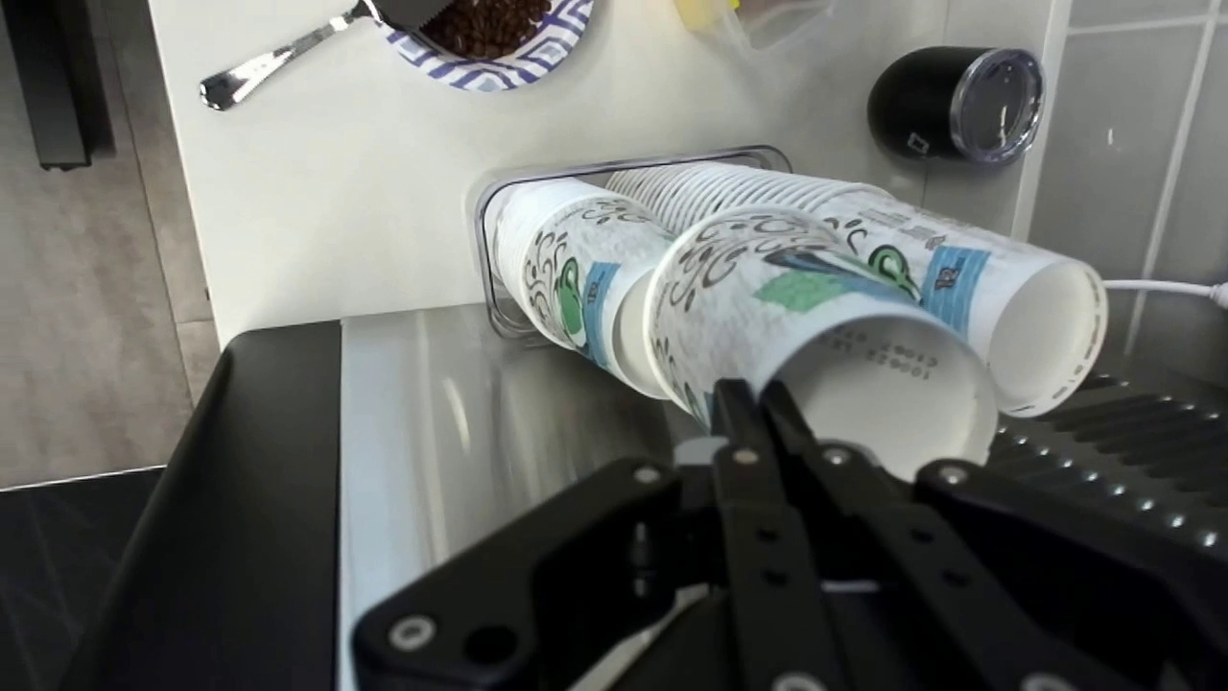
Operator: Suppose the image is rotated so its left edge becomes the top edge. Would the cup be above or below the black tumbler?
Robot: above
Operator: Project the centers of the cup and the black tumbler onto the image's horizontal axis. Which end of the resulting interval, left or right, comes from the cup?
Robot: left
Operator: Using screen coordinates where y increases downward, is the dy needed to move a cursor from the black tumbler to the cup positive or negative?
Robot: positive
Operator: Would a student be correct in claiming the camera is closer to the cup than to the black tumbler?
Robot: yes
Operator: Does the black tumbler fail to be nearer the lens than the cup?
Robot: yes
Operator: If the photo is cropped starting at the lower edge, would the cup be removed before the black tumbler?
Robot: yes
